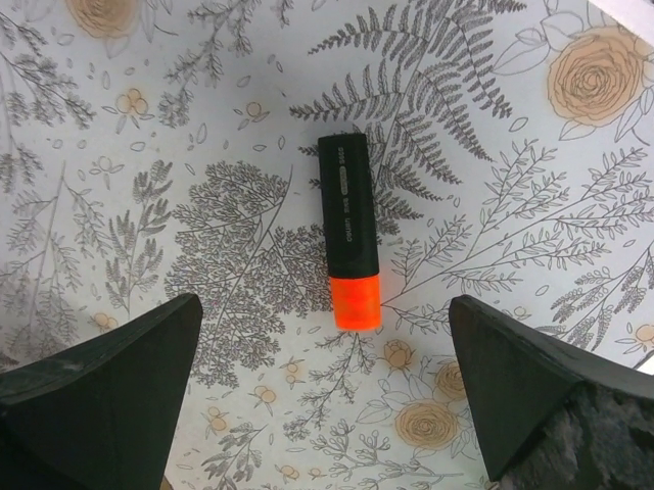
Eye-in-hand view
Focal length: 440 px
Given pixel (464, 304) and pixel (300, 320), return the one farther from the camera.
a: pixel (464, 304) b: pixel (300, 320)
b: pixel (300, 320)
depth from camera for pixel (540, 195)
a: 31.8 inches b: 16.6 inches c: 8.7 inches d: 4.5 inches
c: 8.7 inches
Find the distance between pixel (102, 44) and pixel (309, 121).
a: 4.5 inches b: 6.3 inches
a: 4.5 inches
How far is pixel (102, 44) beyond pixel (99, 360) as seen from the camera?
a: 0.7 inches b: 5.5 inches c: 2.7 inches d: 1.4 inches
b: 5.5 inches
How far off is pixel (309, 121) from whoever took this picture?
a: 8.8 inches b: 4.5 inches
a: 8.8 inches
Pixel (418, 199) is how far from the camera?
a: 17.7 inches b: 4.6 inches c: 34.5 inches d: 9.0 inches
d: 9.0 inches
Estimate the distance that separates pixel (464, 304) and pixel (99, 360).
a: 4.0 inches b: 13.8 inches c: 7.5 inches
a: 4.0 inches
